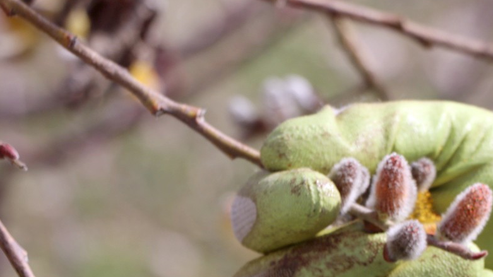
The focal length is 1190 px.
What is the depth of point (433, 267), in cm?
35.4
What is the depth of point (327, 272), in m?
0.35
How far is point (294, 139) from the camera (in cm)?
35.2
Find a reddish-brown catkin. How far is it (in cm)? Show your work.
Location: (393, 188)
Edge pixels: (392, 219), (394, 153)
Size in pixels = √((394 − 392)² + (219 − 153)²) = 66 px
Actual size ≈ 1.9 cm
Depth = focal length × actual size / size in pixels = 1190 × 1.9 / 66 = 34.3 cm
